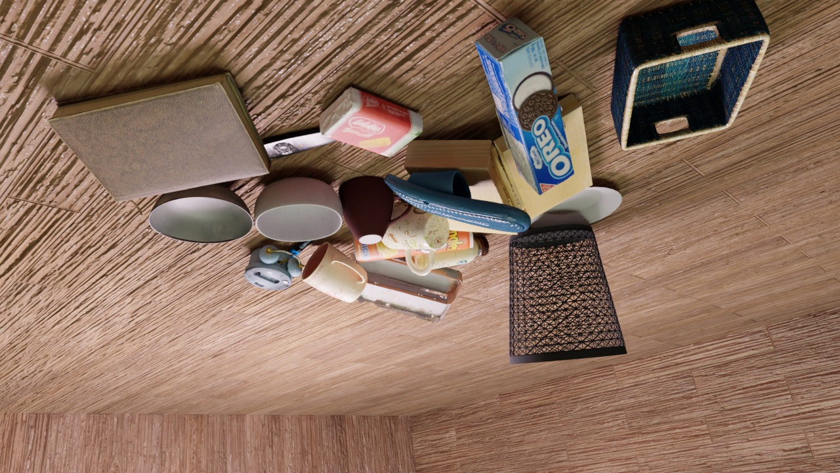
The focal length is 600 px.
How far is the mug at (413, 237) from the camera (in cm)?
99.1
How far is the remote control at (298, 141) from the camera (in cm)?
81.1
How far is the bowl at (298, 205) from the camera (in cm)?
91.9
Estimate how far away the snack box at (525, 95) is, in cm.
71.8
